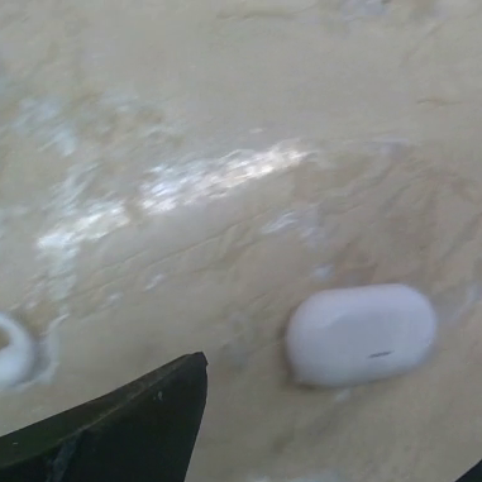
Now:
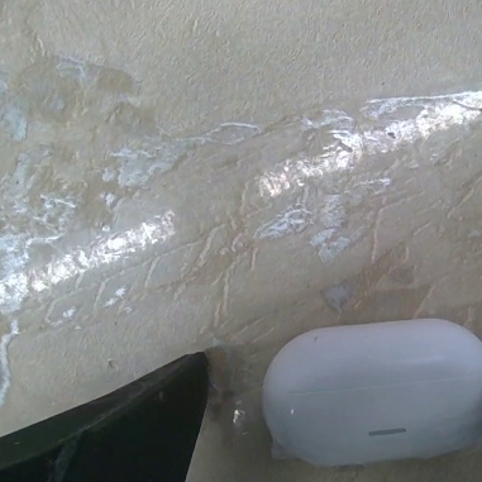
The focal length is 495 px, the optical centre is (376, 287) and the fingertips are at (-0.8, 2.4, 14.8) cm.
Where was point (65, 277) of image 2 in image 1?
[109, 268]
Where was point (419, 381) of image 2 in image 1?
[395, 319]
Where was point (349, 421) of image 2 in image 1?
[355, 349]
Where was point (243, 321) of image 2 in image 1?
[256, 296]
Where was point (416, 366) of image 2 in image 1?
[392, 309]
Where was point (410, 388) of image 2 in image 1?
[390, 324]
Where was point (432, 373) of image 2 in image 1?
[402, 313]
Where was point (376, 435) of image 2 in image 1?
[372, 358]
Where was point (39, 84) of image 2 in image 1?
[87, 113]
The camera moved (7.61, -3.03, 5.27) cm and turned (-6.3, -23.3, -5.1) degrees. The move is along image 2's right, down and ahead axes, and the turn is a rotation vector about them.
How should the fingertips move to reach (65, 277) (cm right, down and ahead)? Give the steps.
In image 1: (109, 268)
Lens distortion: small
With the camera's turn undone = (109, 268) rotated by (6.3, 23.3, 5.1) degrees = (335, 205)
Parallax in x = 335 − 65 = 270 px
Pixels from centre = 335 − 376 = -41 px
Depth = (focal length × move right − pixels from centre × move ahead) / parallax = (495 × 7.61 − (-41) × 5.27) / 270 = (3766.95 − (-216.07)) / 270 = 3983.02 / 270 = 14.8 cm
Right of the camera = (x − centre x) × depth / focal length = (65 − 376) × 14.8 / 495 = -9.3 cm
Down from the camera = (y − centre y) × depth / focal length = (277 − 287) × 14.8 / 495 = -0.3 cm
Offset = (right, down, depth) − fingertips = (-9.3, -0.3, 14.8) − (-0.8, 2.4, 14.8) = (-8.5, -2.7, 0.0) cm
Would closing now pinch that exact spot? no
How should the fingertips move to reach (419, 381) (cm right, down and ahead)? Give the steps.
In image 1: (395, 319)
Lens distortion: small
With the camera's turn undone = (395, 319) rotated by (6.3, 23.3, 5.1) degrees = (611, 276)
Parallax in x = 611 − 419 = 192 px
Pixels from centre = 611 − 376 = 235 px
Depth = (focal length × move right − pixels from centre × move ahead) / parallax = (495 × 7.61 − 235 × 5.27) / 192 = (3766.95 − 1238.45) / 192 = 2528.5 / 192 = 13.2 cm
Right of the camera = (x − centre x) × depth / focal length = (419 − 376) × 13.2 / 495 = 1.1 cm
Down from the camera = (y − centre y) × depth / focal length = (381 − 287) × 13.2 / 495 = 2.5 cm
Offset = (right, down, depth) − fingertips = (1.1, 2.5, 13.2) − (-0.8, 2.4, 14.8) = (1.9, 0.1, -1.6) cm
Would closing now pinch that exact spot? maybe
